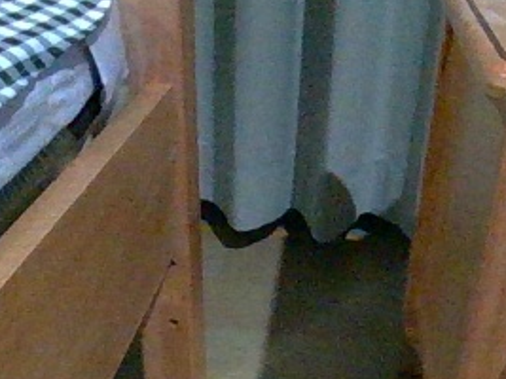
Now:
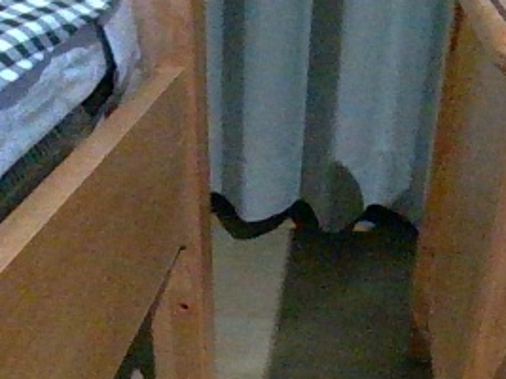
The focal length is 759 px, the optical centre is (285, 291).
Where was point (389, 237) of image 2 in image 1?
[382, 246]
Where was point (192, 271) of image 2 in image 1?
[181, 287]
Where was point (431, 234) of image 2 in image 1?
[423, 249]
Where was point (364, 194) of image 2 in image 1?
[357, 203]
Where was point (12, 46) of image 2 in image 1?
out of view
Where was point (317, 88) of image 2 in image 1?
[309, 97]
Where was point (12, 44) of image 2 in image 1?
out of view
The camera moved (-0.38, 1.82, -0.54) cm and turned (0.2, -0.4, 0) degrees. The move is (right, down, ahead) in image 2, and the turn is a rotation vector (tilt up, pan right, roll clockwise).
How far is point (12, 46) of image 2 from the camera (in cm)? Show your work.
Match in image 1: out of view, so can't triangulate
Estimated depth ≈ 40.3 cm
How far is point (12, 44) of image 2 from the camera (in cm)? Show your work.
Match in image 1: out of view, so can't triangulate
Estimated depth ≈ 40.4 cm
